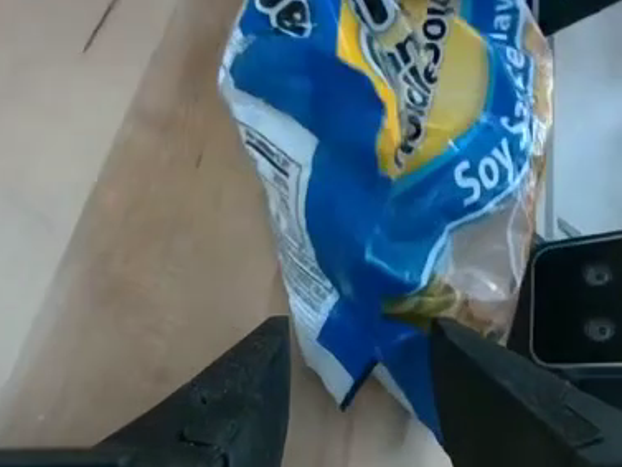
Camera distance of the packet near (383, 83)? 10.3cm.
Point the gripper at the packet near (383, 83): going by the camera picture, up or down? Up.
